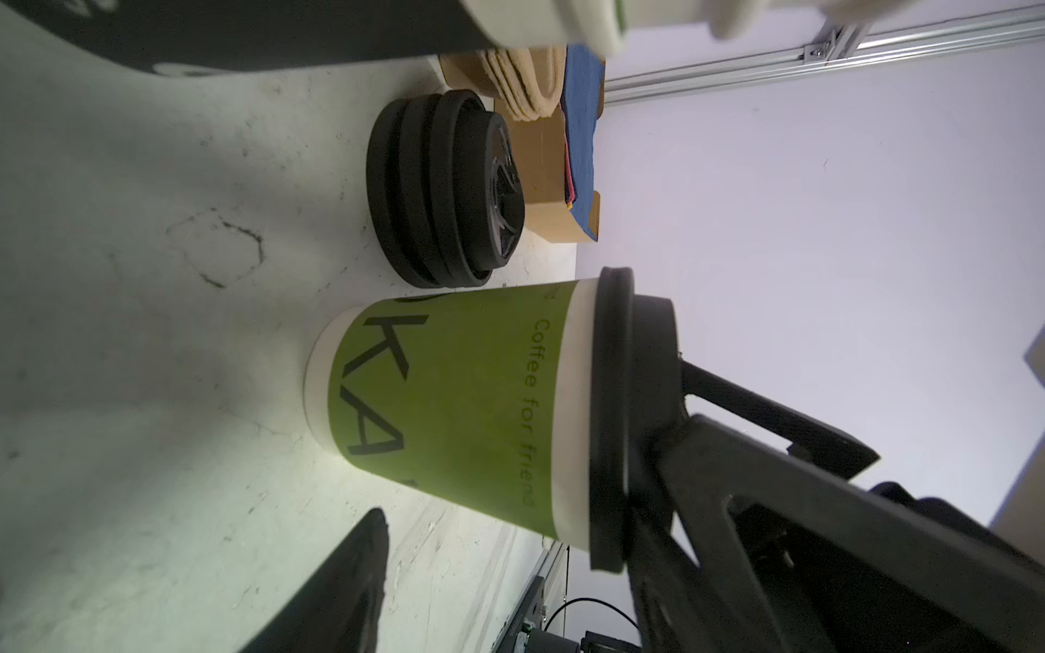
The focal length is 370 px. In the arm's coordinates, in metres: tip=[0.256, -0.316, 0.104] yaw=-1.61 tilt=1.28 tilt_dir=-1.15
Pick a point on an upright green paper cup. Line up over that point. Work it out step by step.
Upright green paper cup: pixel (453, 406)
Where the gripper would land: (514, 529)
Error right in the picture ~ 0.003 m
Error up in the picture ~ 0.028 m
Picture right, in the arm's axes = (cos(yaw), sin(yaw)) = (cos(-1.61), sin(-1.61)) = (-0.039, -0.999)
Picture up, in the arm's axes = (-sin(yaw), cos(yaw)) = (0.999, -0.039)
Move = error right * picture right + error up * picture up = 0.003 * (-0.039, -0.999) + 0.028 * (0.999, -0.039) = (0.028, -0.004) m
New position = tip + move = (0.256, -0.316) + (0.028, -0.004) = (0.284, -0.320) m
Distance to move = sqrt(0.028**2 + (-0.004)**2) = 0.028 m
Lined up before moving (within 0.02 m)? 0.028 >= 0.02, so no
